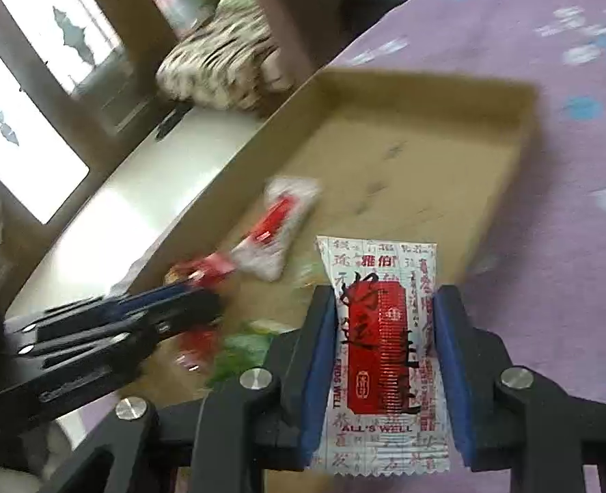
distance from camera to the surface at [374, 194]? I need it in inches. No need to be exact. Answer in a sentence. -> The distance between the lens and the surface at [374, 194] is 11 in.
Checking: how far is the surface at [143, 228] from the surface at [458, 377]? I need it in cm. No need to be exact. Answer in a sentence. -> The direct distance between the surface at [143, 228] and the surface at [458, 377] works out to 220 cm.
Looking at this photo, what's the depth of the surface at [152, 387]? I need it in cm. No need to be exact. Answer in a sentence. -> Along the camera's viewing axis, the surface at [152, 387] is 28 cm out.
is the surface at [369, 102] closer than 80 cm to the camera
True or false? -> True.
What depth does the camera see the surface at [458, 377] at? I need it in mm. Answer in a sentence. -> The z-distance from the camera to the surface at [458, 377] is 80 mm.
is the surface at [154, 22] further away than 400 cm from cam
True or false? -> False.
